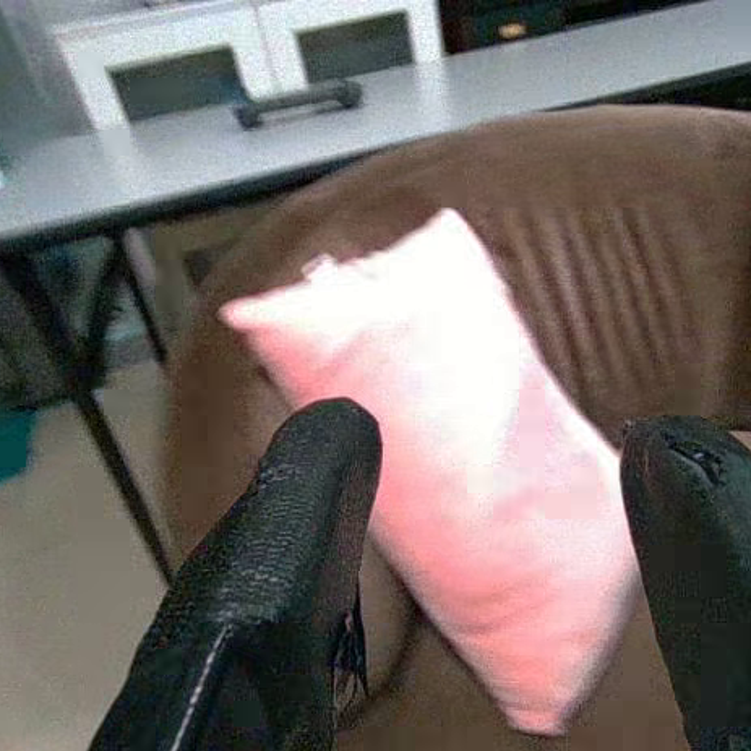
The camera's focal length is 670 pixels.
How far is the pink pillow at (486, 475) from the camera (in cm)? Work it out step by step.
Actual size ≈ 36.3 cm
Opposite edges: (342, 266), (606, 649)
Size in the image = sqrt((606 - 342)^2 + (649 - 266)^2) = 465 px
Distance = focal length * actual size / size in the image = 670 * 36.3 / 465 = 52.3 cm
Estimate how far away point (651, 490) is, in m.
0.089
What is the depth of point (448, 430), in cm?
49.3
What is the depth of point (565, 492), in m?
0.531
